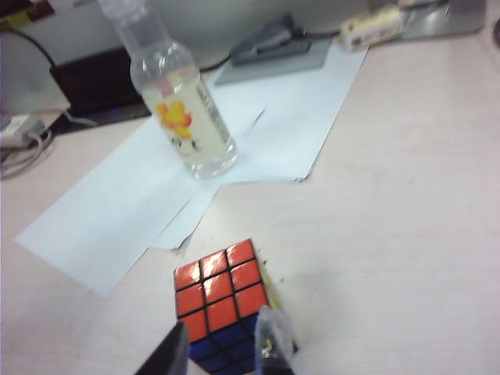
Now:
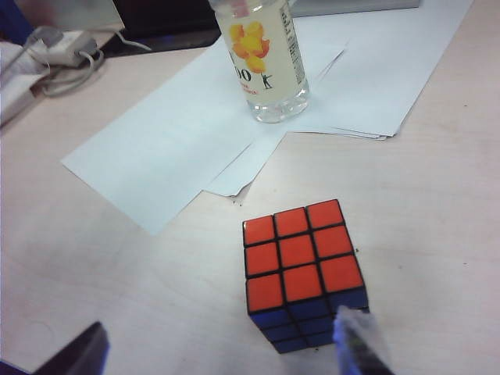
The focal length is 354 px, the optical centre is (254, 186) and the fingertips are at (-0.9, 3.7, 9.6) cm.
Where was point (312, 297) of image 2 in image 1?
[230, 324]
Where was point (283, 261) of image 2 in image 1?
[207, 298]
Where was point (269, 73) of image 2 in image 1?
[195, 138]
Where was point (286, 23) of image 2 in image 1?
[203, 96]
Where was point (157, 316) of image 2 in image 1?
[111, 371]
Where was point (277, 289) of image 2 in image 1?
[202, 323]
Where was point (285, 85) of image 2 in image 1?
[212, 146]
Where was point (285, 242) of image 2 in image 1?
[208, 281]
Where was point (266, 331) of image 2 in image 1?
[201, 363]
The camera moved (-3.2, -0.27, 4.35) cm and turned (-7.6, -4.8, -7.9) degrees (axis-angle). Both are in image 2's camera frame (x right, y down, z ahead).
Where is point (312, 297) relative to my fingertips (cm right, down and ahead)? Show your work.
Match in image 1: (230, 324)
Lens distortion: small
Corrected for the turn = (230, 324) rotated by (7.6, 4.8, 7.9) degrees = (245, 270)
Disparity in x = 245 - 312 = -67 px
Pixels from centre = 245 - 254 = -9 px
Depth = (focal length * move right - pixels from centre * move ahead) / disparity = (354 * (-3.2) - (-9) * 4.35) / (-67) = (-1132.8 - (-39.15)) / (-67) = -1093.65 / (-67) = 16.3 cm
Right of the camera = (x - centre x) * depth / focal length = (312 - 254) * 16.3 / 354 = 2.7 cm
Down from the camera = (y - centre y) * depth / focal length = (297 - 186) * 16.3 / 354 = 5.1 cm
Offset = (right, down, depth) - fingertips = (2.7, 5.1, 16.3) - (-0.9, 3.7, 9.6) = (3.6, 1.4, 6.7) cm
Would closing now pinch that exact spot? no
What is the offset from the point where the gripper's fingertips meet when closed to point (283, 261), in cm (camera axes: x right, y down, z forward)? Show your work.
Match in image 1: (207, 298)
Lens distortion: small
Corrected for the turn = (207, 298) rotated by (7.6, 4.8, 7.9) degrees = (227, 242)
Disparity in x = 227 - 283 = -56 px
Pixels from centre = 227 - 254 = -27 px
Depth = (focal length * move right - pixels from centre * move ahead) / disparity = (354 * (-3.2) - (-27) * 4.35) / (-56) = (-1132.8 - (-117.45)) / (-56) = -1015.35 / (-56) = 18.1 cm
Right of the camera = (x - centre x) * depth / focal length = (283 - 254) * 18.1 / 354 = 1.5 cm
Down from the camera = (y - centre y) * depth / focal length = (261 - 186) * 18.1 / 354 = 3.8 cm
Offset = (right, down, depth) - fingertips = (1.5, 3.8, 18.1) - (-0.9, 3.7, 9.6) = (2.4, 0.1, 8.5) cm
Would closing now pinch that exact spot? no
